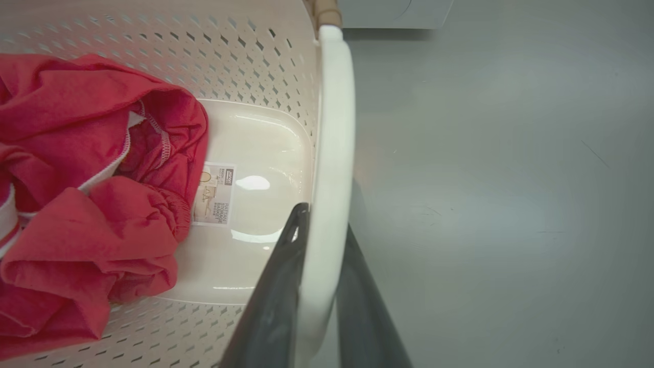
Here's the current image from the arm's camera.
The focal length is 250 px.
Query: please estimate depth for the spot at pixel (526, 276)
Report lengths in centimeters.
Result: 25.4 cm
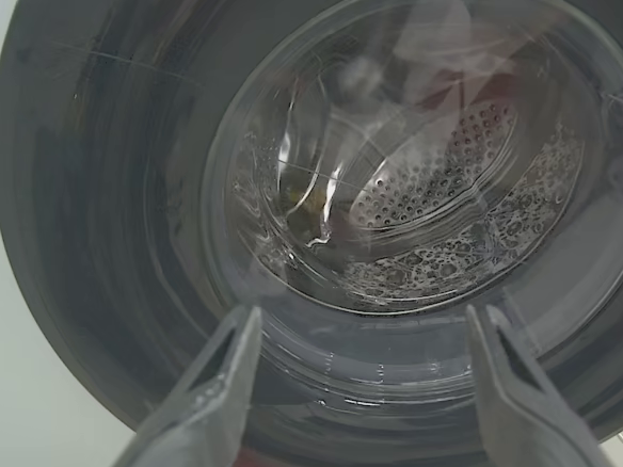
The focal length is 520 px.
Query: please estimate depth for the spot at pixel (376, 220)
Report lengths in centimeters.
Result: 37.4 cm
